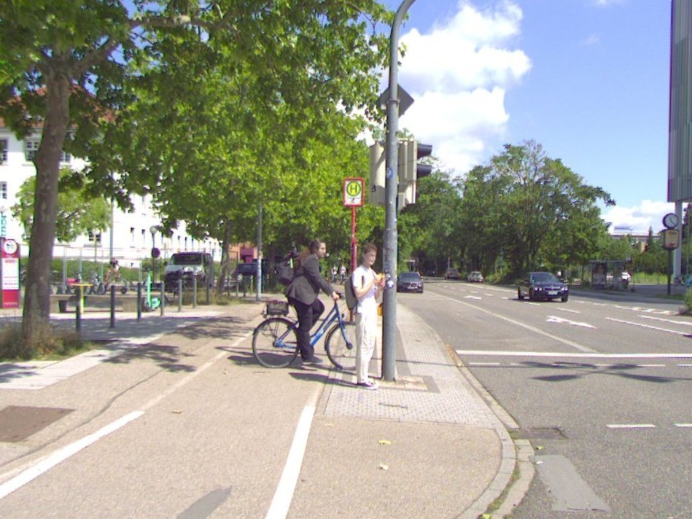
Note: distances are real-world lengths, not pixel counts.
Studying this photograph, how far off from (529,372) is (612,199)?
7343 centimetres

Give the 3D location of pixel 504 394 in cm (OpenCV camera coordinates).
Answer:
(202, 167, 924)

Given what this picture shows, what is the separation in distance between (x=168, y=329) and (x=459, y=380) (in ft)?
19.5

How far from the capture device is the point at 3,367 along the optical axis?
9.14m

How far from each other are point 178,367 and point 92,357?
132 centimetres

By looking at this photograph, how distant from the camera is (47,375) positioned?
853 centimetres

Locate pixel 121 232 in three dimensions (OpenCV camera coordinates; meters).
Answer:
(-17.51, -1.97, 56.50)

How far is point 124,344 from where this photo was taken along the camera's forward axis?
11434 mm

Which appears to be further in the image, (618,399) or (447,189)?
(447,189)

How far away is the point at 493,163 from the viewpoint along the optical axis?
7954 cm

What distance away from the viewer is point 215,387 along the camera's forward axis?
8.52 m

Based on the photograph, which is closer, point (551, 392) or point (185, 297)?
point (551, 392)

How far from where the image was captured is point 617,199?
259 feet

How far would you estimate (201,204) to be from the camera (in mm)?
22724

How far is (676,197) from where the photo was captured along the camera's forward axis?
7127 cm

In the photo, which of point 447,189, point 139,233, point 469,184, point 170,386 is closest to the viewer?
point 170,386

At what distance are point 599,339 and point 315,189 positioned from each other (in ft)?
31.2

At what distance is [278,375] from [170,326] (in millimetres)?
5422

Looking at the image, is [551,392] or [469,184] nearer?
[551,392]

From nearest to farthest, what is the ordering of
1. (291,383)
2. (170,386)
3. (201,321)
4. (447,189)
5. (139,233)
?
(170,386) < (291,383) < (201,321) < (139,233) < (447,189)

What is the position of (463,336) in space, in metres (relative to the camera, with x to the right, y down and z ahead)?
(2.58, 1.63, 15.87)

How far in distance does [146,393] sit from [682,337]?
504 inches

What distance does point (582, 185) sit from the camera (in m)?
78.8
